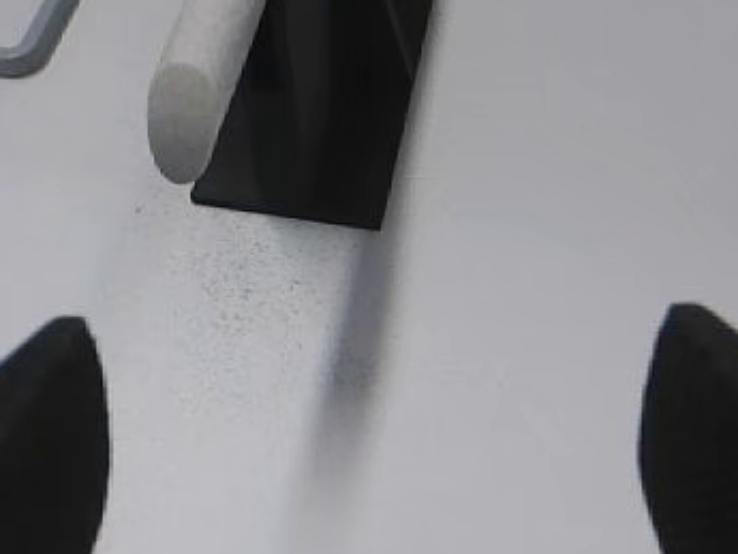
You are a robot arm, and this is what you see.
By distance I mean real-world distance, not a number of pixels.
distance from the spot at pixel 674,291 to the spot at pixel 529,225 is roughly 0.061 m
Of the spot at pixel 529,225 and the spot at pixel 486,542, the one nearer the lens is the spot at pixel 486,542.
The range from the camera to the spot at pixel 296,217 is 0.420 m.
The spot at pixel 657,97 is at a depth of 0.447 m.
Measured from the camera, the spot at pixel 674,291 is 0.396 m away.
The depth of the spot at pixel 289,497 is 0.361 m.
